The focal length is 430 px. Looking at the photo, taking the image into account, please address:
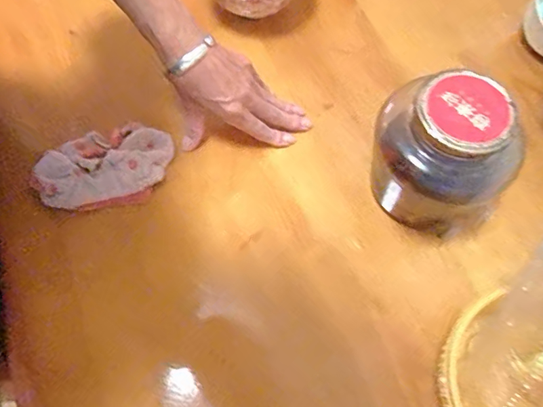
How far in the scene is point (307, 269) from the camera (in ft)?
1.450

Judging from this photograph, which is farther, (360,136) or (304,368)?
(360,136)

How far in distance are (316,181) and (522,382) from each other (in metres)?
0.267

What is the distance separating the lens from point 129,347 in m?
0.422

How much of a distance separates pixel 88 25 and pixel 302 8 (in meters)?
0.273

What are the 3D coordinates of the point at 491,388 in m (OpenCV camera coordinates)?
(0.196, 0.164, 0.384)

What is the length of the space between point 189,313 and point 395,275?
20.9 cm

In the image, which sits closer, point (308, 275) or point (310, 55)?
point (308, 275)

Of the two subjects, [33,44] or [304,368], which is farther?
[33,44]

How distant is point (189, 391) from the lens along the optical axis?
0.408 metres

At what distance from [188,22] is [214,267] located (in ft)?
0.776

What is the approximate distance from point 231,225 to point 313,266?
95 millimetres

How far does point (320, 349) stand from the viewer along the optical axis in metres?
0.414

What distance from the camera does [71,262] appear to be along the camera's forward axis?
44.4 centimetres

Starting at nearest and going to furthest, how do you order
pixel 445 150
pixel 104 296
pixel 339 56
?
pixel 445 150
pixel 104 296
pixel 339 56

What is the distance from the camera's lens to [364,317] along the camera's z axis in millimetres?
422

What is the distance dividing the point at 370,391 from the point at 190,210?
0.248m

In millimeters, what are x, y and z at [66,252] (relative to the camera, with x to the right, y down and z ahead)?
(-207, 50, 446)

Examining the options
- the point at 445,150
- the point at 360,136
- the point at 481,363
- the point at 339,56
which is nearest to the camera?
the point at 445,150

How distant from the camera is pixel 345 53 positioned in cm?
55.9

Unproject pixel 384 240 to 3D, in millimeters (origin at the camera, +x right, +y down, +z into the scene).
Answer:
(117, 39, 449)

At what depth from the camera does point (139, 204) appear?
45.8cm

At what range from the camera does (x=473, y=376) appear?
39.6cm
